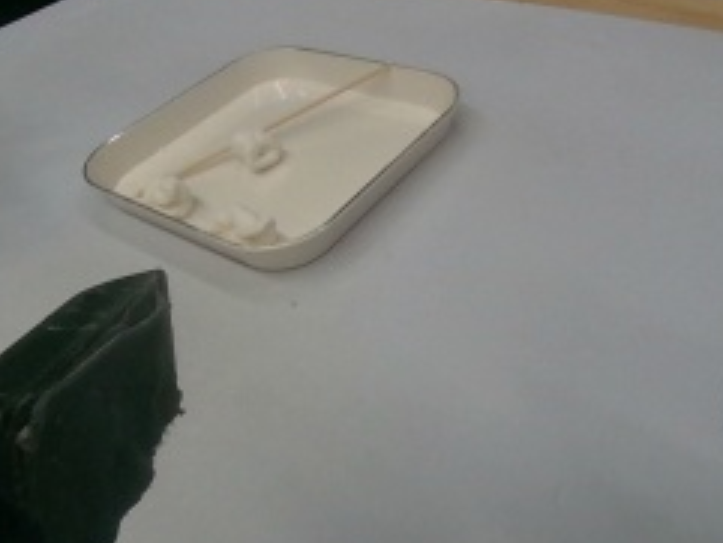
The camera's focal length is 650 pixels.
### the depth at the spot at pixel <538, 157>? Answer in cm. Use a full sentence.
Seen from the camera, the spot at pixel <538, 157> lies at a depth of 30.0 cm.

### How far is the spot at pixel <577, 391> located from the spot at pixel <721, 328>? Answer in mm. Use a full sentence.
The segment joining the spot at pixel <577, 391> and the spot at pixel <721, 328> has a length of 55 mm.

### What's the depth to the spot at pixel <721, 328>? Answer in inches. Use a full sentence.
The spot at pixel <721, 328> has a depth from the camera of 8.4 in.

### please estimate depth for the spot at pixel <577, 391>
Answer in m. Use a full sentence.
In camera coordinates, the spot at pixel <577, 391> has a depth of 0.205 m.

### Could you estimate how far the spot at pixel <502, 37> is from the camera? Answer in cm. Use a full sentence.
The z-distance from the camera to the spot at pixel <502, 37> is 39.5 cm.

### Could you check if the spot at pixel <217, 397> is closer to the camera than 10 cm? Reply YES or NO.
NO

